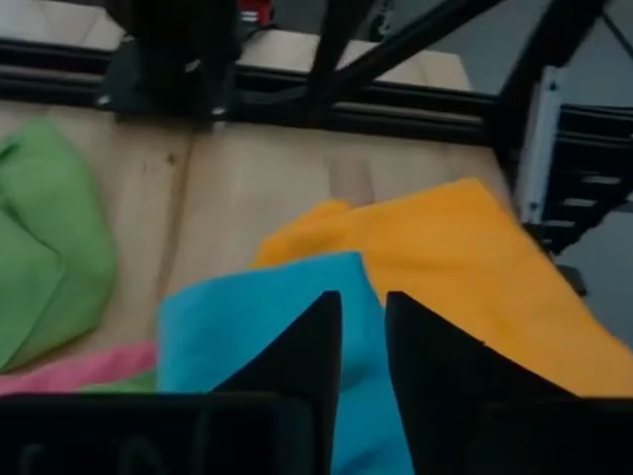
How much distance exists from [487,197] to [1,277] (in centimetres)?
40.9

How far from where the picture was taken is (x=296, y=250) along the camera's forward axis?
0.345m

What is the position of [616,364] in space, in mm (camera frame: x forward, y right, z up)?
(333, 243, -103)

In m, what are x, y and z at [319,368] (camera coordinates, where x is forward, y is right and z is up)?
(0.066, 0.001, -0.020)

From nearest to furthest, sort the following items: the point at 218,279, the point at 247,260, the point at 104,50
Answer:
the point at 218,279 → the point at 247,260 → the point at 104,50

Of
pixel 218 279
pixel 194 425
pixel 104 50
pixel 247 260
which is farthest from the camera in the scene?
pixel 104 50

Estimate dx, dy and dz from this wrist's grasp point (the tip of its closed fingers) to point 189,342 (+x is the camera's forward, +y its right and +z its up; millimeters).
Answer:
(154, -92, -44)

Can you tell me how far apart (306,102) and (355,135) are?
0.211 ft

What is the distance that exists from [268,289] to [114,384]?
0.111 meters

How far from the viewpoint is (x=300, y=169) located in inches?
16.70

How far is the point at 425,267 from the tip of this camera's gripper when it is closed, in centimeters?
27.1

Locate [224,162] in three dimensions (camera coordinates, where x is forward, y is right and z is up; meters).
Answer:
(0.417, -0.088, 0.072)

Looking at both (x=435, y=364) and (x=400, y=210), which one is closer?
(x=435, y=364)

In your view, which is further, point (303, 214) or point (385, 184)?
point (385, 184)

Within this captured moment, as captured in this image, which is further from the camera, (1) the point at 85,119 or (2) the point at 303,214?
(1) the point at 85,119

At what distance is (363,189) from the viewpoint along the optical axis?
421 mm

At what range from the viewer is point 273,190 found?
15.94 inches

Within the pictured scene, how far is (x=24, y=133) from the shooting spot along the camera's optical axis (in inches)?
15.03

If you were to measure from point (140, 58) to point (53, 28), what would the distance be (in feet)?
0.624

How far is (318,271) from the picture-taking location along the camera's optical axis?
306mm

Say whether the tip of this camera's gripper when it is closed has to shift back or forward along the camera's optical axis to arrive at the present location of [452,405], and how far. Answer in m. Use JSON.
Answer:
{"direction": "back", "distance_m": 0.044}

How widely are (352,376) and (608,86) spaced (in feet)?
8.883

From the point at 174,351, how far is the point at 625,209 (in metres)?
1.980

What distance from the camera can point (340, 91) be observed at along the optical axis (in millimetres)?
430

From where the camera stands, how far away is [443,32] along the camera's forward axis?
1.218ft

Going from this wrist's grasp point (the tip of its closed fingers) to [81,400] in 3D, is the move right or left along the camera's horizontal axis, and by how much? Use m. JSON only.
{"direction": "left", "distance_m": 0.034}

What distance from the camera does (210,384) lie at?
24.6 centimetres
